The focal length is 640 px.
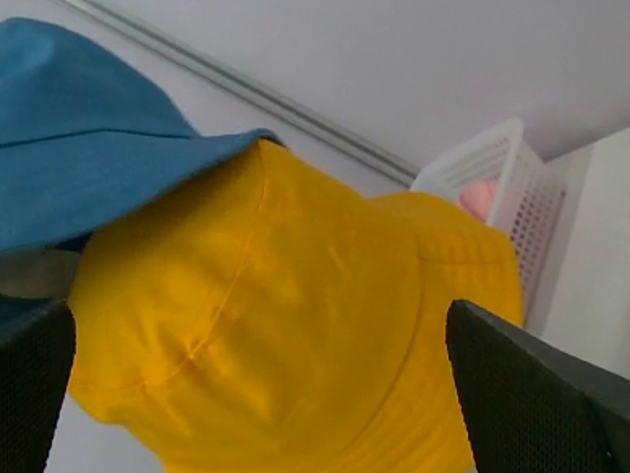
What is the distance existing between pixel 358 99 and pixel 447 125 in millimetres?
130

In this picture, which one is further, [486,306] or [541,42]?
[541,42]

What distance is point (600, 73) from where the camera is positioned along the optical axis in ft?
2.298

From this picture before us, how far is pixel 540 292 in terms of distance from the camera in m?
0.748

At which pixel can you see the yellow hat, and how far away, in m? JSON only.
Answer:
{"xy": [277, 362], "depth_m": 0.252}

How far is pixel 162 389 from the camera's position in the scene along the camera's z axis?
25.0 centimetres

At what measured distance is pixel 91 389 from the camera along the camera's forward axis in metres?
0.266

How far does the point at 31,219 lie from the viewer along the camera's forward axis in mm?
237

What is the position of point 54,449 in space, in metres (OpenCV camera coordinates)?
(-0.345, 0.282, 0.812)

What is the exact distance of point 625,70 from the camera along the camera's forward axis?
2.239 feet

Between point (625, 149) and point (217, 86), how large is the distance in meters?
0.571

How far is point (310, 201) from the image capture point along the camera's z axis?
0.275 meters

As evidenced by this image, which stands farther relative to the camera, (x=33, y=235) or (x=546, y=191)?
(x=546, y=191)

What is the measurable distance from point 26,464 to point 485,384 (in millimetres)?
90

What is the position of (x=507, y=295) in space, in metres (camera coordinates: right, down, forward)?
(0.086, 0.026, 0.290)

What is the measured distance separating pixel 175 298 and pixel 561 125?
0.674m

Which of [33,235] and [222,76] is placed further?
[222,76]

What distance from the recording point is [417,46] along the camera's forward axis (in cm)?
76.7
